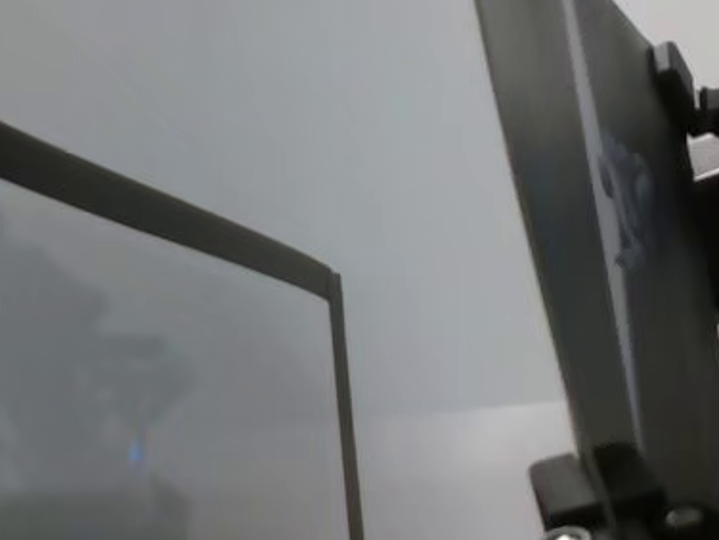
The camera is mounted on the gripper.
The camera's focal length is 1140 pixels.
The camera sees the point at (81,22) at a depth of 13.1 inches.
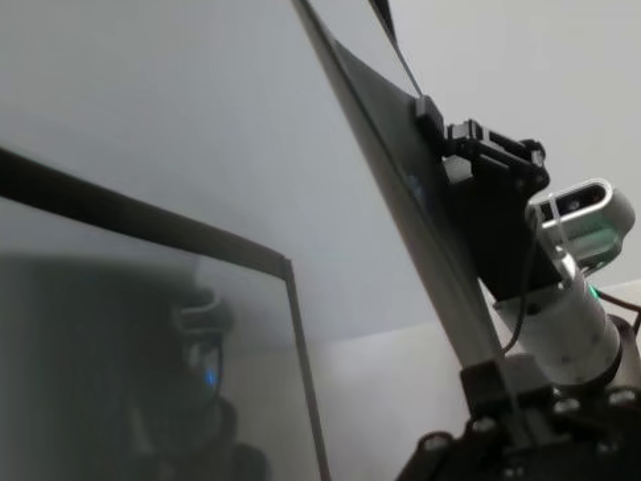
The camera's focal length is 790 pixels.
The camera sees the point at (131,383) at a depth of 9.6 inches.
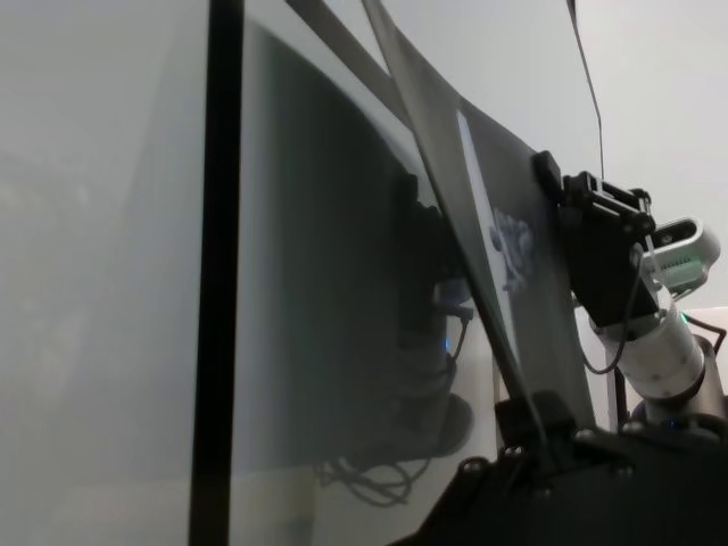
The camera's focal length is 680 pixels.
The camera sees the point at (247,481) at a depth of 7.8 inches.
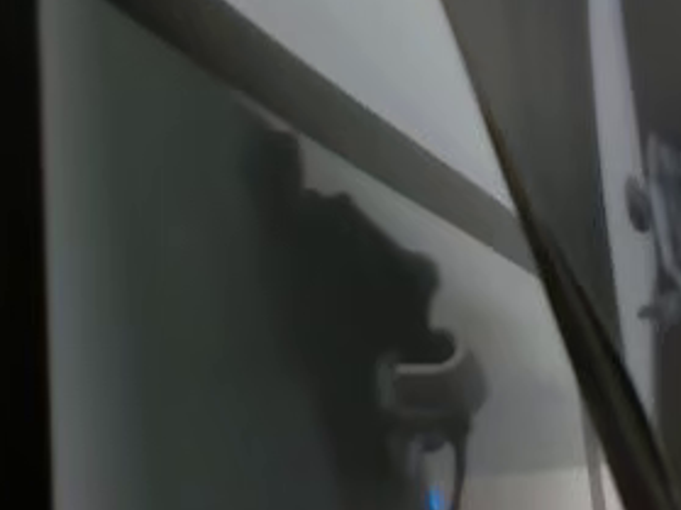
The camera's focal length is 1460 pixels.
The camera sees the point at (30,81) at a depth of 7.1 inches.
